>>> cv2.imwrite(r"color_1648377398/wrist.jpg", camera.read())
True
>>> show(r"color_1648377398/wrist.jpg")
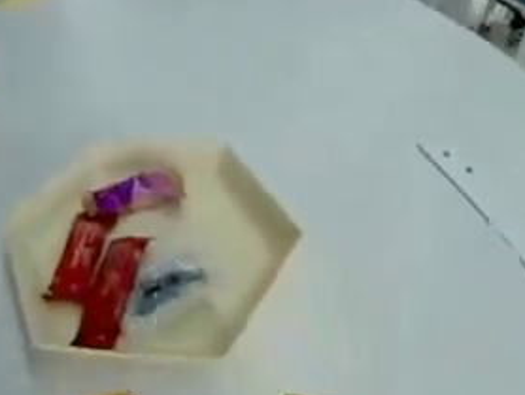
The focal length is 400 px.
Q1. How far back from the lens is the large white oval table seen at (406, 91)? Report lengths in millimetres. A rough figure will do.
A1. 558mm

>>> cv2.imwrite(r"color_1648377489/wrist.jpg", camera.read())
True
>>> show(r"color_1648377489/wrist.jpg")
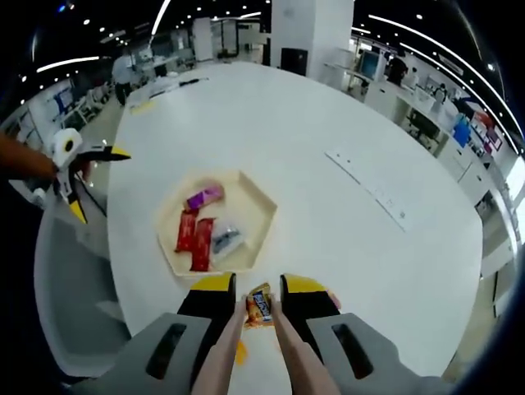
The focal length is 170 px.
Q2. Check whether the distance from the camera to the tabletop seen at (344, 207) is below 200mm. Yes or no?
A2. no

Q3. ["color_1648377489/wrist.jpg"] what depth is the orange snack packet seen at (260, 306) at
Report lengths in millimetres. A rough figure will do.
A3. 107mm

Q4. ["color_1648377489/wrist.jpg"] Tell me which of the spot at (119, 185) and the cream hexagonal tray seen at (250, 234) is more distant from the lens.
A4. the spot at (119, 185)

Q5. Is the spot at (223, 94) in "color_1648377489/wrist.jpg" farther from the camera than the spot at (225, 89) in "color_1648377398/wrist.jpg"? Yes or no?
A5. yes

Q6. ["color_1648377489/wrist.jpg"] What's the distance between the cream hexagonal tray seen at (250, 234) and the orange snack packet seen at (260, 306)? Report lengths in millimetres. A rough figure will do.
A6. 184mm

